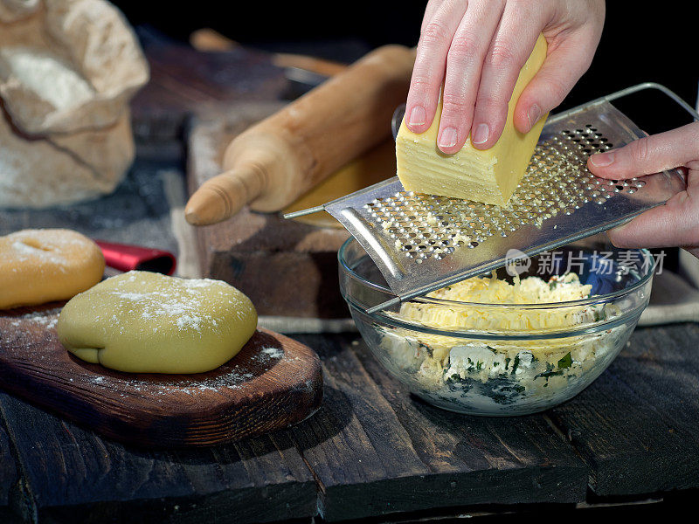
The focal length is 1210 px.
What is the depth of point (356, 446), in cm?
63.6
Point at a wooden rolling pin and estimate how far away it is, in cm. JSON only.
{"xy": [307, 138], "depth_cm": 86.1}
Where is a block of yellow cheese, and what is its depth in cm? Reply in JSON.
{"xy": [471, 161], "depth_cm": 62.5}
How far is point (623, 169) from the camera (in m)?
0.656
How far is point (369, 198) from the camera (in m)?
0.665
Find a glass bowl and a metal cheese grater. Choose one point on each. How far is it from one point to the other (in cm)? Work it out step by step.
Glass bowl: at (503, 332), depth ≈ 61.8 cm
Metal cheese grater: at (519, 226), depth ≈ 63.3 cm
Gap across the image ≈ 5.5 cm
Depth gap = 63.3 − 61.8 = 1.5 cm
Distance = √(gap across the image² + depth gap²) = √(5.5² + 1.5²) = 5.7 cm
